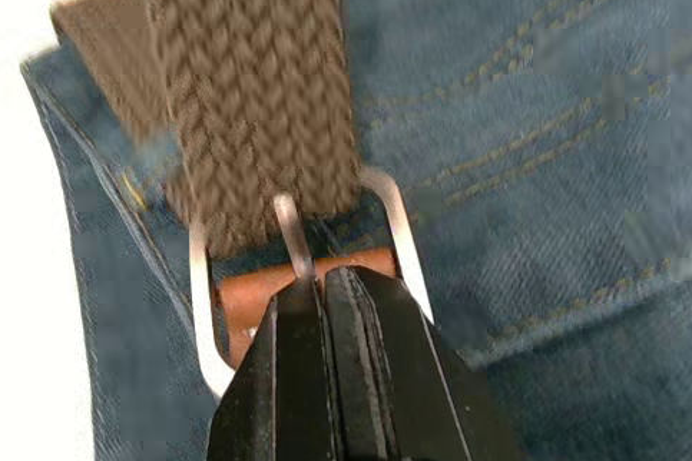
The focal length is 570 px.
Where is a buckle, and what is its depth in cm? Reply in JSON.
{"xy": [399, 221], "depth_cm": 9.5}
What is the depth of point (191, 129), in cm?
9.4
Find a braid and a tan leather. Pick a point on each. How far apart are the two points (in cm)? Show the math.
Braid: at (248, 65), depth ≈ 9.1 cm
Tan leather: at (254, 297), depth ≈ 9.4 cm
Gap across the image ≈ 3.8 cm
Depth gap = 9.4 − 9.1 = 0.3 cm
Distance = √(gap across the image² + depth gap²) = √(3.8² + 0.3²) = 3.8 cm
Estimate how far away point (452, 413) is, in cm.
6.1
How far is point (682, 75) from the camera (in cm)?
9.7
